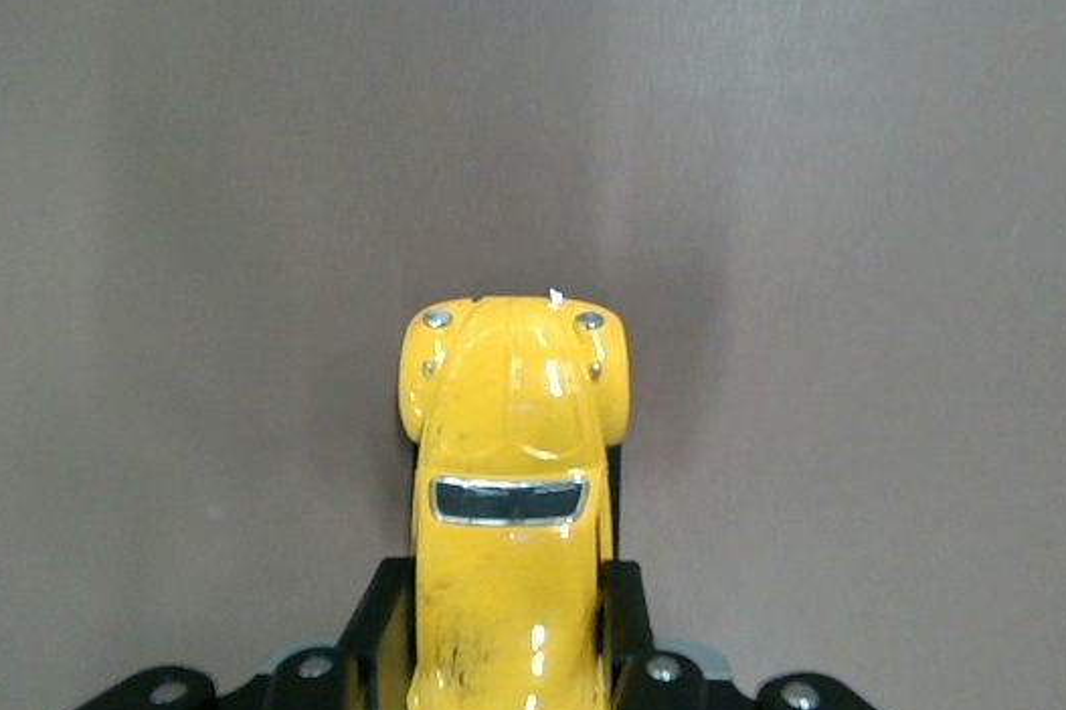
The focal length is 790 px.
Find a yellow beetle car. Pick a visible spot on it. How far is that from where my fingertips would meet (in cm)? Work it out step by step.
Where the fingertips would meet: at (513, 605), depth ~ 16.4 cm
Yellow beetle car: at (512, 383), depth ~ 14.9 cm
Ahead = object depth - fingertip depth = 14.9 - 16.4 = -1.5 cm
Right of the fingertips ~ 0.1 cm
Down from the fingertips ~ -4.8 cm
Straight-line distance = sqrt(ahead**2 + right**2 + down**2) = sqrt((-1.5)**2 + 0.1**2 + (-4.8)**2) = 5.0 cm
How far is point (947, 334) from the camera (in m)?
0.181
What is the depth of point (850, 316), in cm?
18.0
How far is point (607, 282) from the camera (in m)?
0.179
